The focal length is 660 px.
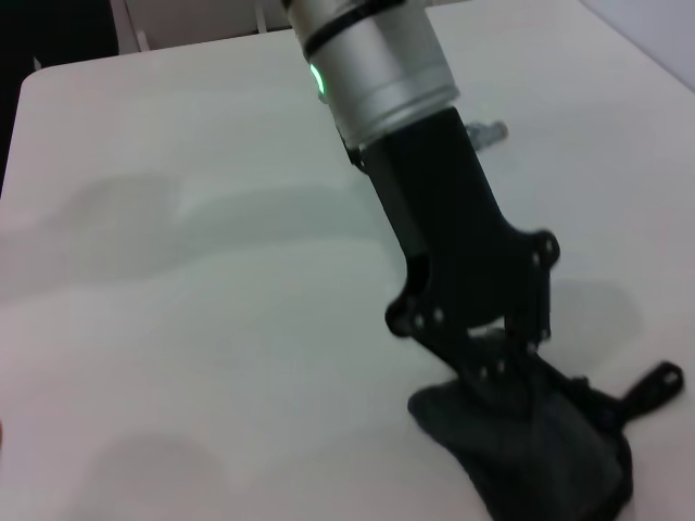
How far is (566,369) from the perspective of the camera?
382 mm

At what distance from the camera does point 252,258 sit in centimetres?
45.6

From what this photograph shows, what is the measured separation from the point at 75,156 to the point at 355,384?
1.069 ft

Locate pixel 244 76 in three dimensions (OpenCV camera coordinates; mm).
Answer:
(-105, -177, 629)

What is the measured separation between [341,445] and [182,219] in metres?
0.221

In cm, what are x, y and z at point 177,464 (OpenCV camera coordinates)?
(-9.4, 10.7, 35.0)

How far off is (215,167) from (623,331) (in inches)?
12.85

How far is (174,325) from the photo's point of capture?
0.417m

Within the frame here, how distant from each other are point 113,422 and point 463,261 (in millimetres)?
224

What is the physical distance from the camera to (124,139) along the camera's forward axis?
22.17 inches

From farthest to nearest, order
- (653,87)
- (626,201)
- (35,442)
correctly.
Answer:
1. (653,87)
2. (626,201)
3. (35,442)

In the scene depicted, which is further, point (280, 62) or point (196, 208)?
point (280, 62)

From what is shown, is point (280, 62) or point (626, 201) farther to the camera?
point (280, 62)

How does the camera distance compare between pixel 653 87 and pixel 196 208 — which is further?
pixel 653 87

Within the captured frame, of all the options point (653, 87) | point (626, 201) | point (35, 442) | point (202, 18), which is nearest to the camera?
point (35, 442)

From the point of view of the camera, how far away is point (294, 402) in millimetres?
374

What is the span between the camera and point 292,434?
35.9cm

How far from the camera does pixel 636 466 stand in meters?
0.341

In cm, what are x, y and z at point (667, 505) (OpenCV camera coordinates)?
(15.3, 11.9, 32.6)

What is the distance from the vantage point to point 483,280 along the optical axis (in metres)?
0.271

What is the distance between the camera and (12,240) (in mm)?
478

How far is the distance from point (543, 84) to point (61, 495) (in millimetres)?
499

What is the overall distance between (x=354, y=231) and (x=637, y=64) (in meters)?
0.342
